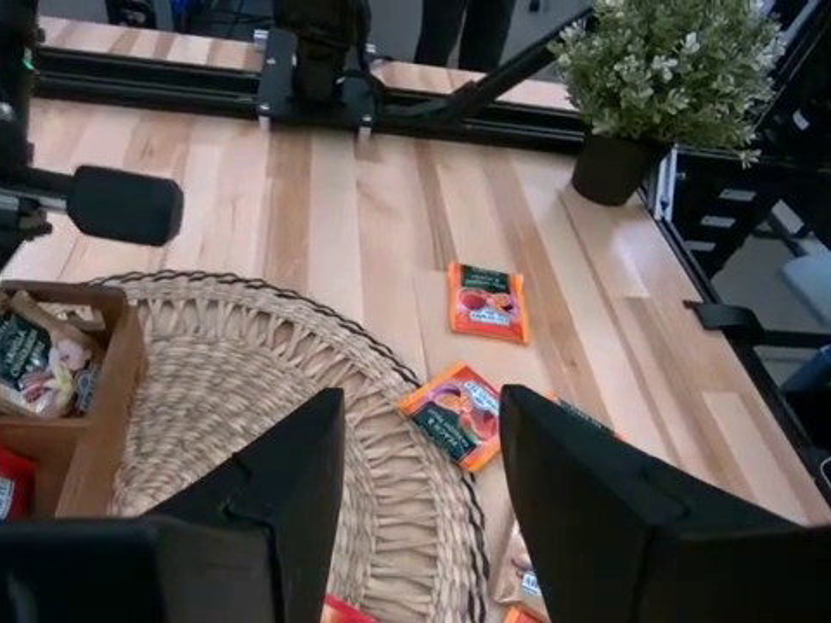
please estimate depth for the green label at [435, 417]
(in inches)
14.5 inches
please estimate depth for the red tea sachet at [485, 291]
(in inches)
18.5 inches
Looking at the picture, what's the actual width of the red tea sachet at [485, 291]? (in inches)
2.5 inches
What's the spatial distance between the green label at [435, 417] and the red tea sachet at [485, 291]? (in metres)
0.143 metres
